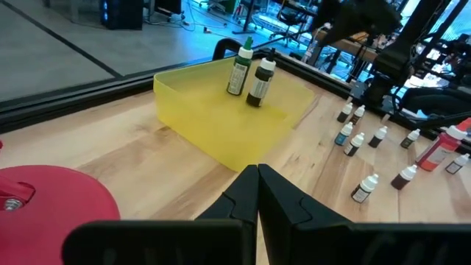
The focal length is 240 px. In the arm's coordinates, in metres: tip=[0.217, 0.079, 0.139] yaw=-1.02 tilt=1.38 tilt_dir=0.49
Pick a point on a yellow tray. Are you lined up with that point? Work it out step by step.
Yellow tray: pixel (199, 117)
Going straight down, the gripper lands: below the image
Error right in the image ≈ -0.038 m
Error up in the image ≈ 0.200 m
Image right, in the arm's axes = (cos(yaw), sin(yaw)) = (cos(-1.02), sin(-1.02)) = (0.523, -0.852)
Image up, in the arm's axes = (-sin(yaw), cos(yaw)) = (0.852, 0.523)
Move = error right × image right + error up × image up = -0.038 × (0.523, -0.852) + 0.200 × (0.852, 0.523) = (0.151, 0.137) m
Target = tip + move = (0.217, 0.079) + (0.151, 0.137) = (0.368, 0.216) m
Distance to move = √(0.151² + 0.137²) = 0.204 m
Lined up (within 0.02 m)? 0.204 ≥ 0.02, so no
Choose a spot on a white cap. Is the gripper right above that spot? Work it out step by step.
White cap: pixel (266, 64)
Going straight down, the gripper lands: below the image
Error right in the image ≈ 0.054 m
Error up in the image ≈ 0.366 m
Image right, in the arm's axes = (cos(yaw), sin(yaw)) = (cos(-1.02), sin(-1.02)) = (0.523, -0.852)
Image up, in the arm's axes = (-sin(yaw), cos(yaw)) = (0.852, 0.523)
Move = error right × image right + error up × image up = 0.054 × (0.523, -0.852) + 0.366 × (0.852, 0.523) = (0.340, 0.145) m
Target = tip + move = (0.217, 0.079) + (0.340, 0.145) = (0.557, 0.224) m
Distance to move = √(0.340² + 0.145²) = 0.370 m
Lined up (within 0.02 m)? 0.370 ≥ 0.02, so no
